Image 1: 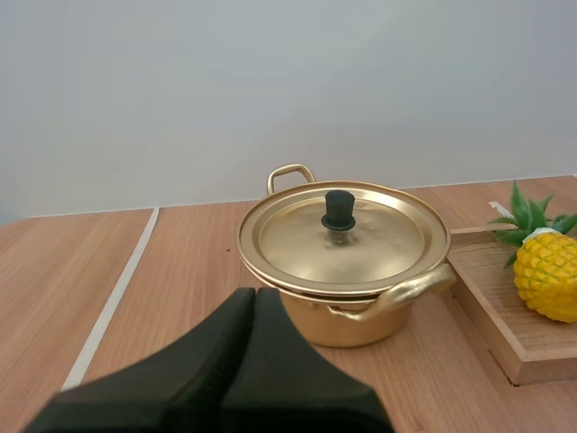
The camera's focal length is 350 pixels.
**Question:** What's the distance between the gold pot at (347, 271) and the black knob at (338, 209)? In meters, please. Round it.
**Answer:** About 0.05 m.

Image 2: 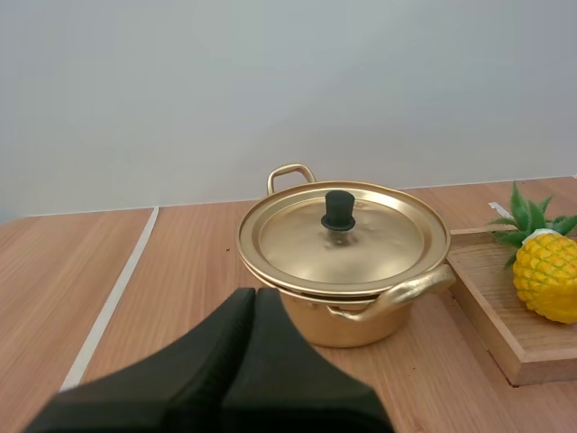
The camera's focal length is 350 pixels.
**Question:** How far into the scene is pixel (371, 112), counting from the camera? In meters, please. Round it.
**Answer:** About 0.45 m.

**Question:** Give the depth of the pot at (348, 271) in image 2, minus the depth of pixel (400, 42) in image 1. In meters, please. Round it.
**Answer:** -0.17 m.

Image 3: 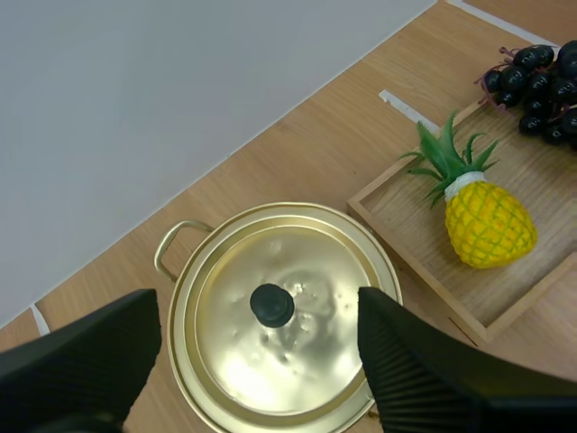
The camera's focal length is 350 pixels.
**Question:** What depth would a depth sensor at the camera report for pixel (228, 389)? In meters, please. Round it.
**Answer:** About 0.24 m.

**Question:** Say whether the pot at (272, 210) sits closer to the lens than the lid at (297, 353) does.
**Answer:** No.

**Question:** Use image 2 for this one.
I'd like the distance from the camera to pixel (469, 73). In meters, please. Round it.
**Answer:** About 0.43 m.

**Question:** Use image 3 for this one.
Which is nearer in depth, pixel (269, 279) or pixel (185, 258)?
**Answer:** Pixel (269, 279).

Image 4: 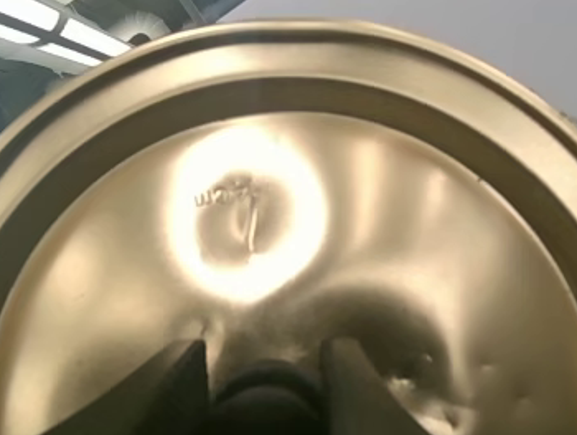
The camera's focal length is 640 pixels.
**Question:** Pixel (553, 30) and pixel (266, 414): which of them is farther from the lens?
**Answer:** Pixel (553, 30).

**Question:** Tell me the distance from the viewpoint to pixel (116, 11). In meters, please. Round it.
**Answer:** About 2.82 m.

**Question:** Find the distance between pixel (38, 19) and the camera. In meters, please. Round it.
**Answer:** About 1.07 m.

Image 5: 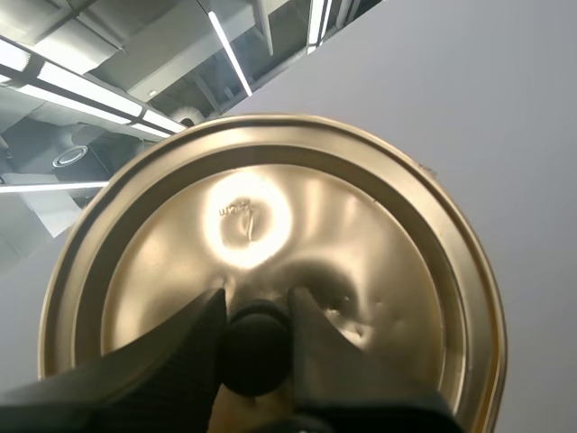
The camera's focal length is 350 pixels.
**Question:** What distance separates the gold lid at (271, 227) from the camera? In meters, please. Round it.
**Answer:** About 0.14 m.

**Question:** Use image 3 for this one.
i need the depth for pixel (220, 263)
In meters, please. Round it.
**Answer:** About 0.28 m.

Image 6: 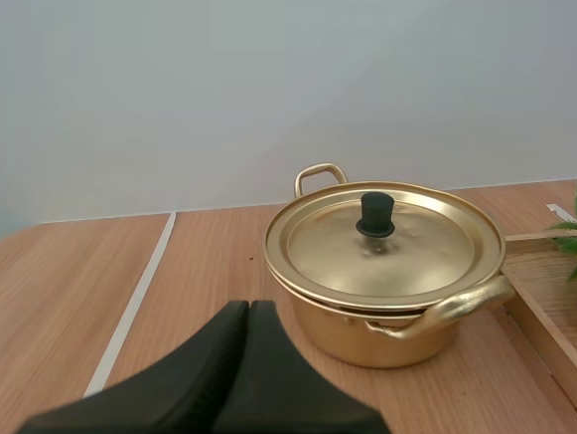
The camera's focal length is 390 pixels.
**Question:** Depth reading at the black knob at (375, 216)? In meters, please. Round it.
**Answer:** About 0.27 m.

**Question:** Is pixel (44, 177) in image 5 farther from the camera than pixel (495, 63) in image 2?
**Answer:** Yes.

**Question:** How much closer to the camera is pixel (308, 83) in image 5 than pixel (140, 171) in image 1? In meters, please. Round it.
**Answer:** 0.09 m.

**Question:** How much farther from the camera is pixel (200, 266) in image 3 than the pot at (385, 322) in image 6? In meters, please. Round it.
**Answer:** 0.06 m.

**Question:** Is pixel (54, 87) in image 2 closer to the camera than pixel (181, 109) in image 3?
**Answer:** No.

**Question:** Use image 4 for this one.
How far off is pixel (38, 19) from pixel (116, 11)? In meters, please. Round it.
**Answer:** About 1.87 m.

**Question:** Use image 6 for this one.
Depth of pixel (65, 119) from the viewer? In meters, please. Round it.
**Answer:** About 0.44 m.

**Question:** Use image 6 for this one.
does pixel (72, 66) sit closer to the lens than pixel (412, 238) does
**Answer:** No.

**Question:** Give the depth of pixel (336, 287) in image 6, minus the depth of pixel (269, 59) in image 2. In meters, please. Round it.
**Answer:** -0.16 m.

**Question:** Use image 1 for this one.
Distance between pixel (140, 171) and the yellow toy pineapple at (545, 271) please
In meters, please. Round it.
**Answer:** About 0.45 m.

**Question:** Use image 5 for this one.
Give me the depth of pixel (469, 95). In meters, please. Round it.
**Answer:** About 0.37 m.

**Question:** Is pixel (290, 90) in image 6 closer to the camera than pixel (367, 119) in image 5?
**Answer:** No.

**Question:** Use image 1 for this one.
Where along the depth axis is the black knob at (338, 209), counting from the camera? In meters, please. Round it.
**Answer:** About 0.27 m.

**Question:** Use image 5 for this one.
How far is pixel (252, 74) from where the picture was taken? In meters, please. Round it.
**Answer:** About 2.91 m.

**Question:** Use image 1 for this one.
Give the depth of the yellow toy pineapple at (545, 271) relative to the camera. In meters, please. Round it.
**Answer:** About 0.25 m.

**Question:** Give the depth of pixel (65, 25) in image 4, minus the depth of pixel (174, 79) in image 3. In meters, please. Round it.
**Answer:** 0.90 m.

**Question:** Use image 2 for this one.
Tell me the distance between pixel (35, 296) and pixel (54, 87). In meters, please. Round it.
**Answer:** About 0.24 m.

